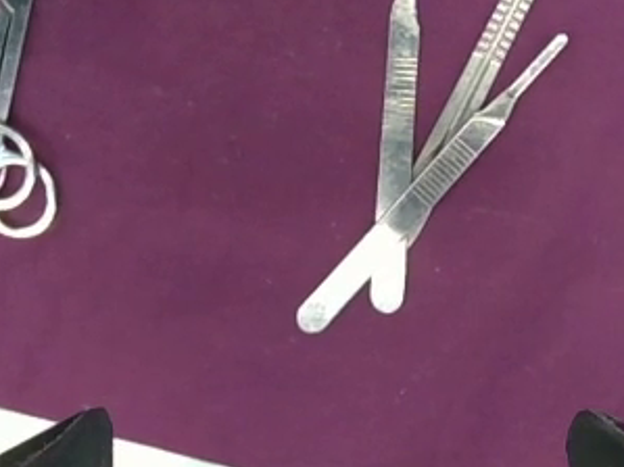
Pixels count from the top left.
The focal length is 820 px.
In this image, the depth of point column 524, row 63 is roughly 25 cm.
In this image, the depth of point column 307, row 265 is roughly 27 cm.
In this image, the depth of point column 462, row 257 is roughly 27 cm.
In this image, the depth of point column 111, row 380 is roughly 29 cm.
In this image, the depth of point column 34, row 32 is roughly 27 cm.
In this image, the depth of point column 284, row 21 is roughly 26 cm.
